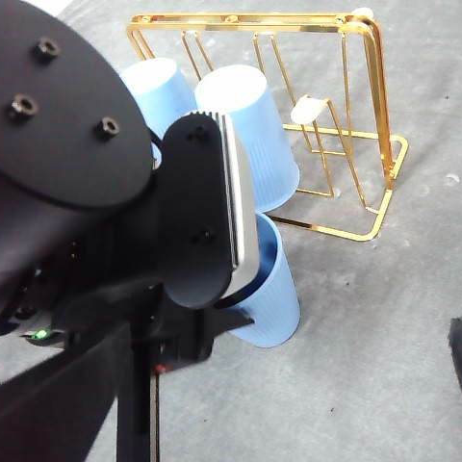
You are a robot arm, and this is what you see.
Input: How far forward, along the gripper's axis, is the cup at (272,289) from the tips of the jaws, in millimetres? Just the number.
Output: 146
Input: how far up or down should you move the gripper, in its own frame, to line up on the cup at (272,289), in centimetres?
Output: down by 6.7
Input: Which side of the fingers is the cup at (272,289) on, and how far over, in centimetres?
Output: left by 1.1
